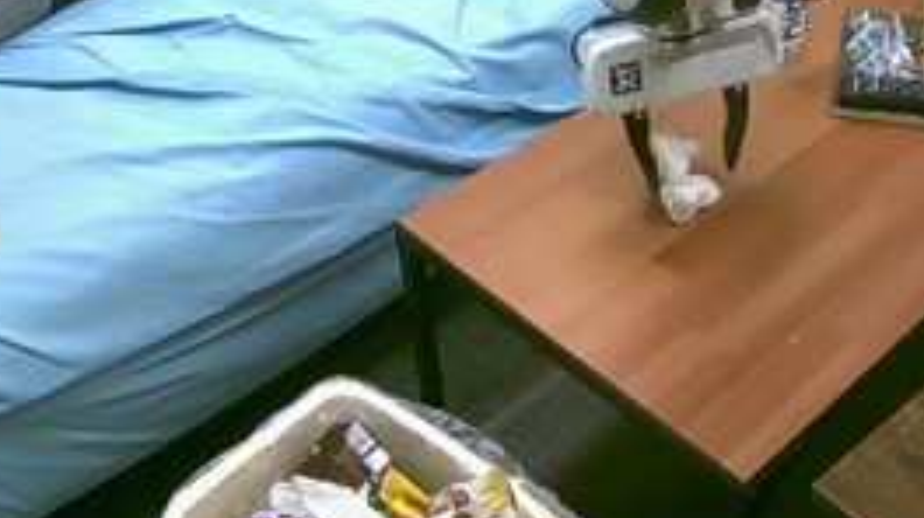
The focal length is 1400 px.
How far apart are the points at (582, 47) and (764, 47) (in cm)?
18.0
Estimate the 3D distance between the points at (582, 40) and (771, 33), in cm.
18.4
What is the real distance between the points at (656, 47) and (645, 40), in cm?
1.3
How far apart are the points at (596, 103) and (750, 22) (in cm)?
16.5
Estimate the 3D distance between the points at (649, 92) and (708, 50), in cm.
7.0
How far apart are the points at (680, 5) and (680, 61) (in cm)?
18.4
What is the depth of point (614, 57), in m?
1.29
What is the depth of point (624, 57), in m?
1.29
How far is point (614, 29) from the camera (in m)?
1.30
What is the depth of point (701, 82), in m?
1.33
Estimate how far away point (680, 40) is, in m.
1.29
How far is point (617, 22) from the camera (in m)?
1.29
